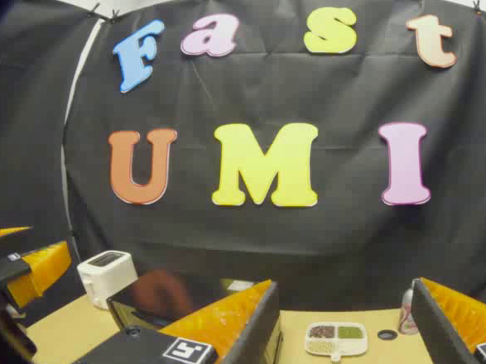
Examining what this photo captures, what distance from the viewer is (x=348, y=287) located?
29.24 inches

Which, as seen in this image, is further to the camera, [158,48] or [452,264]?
[158,48]

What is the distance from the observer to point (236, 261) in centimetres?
83.5

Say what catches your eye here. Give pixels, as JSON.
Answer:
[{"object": "oven", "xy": [173, 303]}]

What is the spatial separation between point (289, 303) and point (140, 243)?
1.812ft

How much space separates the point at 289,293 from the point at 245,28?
1.063 metres

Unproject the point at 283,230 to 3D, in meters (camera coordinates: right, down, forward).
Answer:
(0.118, 0.169, 0.803)

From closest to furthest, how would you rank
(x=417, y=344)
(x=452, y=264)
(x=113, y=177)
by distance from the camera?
(x=417, y=344) < (x=452, y=264) < (x=113, y=177)

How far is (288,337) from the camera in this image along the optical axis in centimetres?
58.0

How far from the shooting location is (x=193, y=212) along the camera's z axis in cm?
84.7

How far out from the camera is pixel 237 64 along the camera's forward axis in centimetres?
82.9

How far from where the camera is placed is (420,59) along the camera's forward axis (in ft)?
2.144

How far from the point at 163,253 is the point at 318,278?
1.705 feet

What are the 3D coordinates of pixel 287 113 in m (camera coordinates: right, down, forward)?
(0.129, -0.243, 0.804)

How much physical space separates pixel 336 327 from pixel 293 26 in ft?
3.603

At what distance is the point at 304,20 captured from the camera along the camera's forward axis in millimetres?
789

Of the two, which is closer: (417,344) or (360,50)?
(417,344)

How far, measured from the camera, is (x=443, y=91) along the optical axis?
624 mm
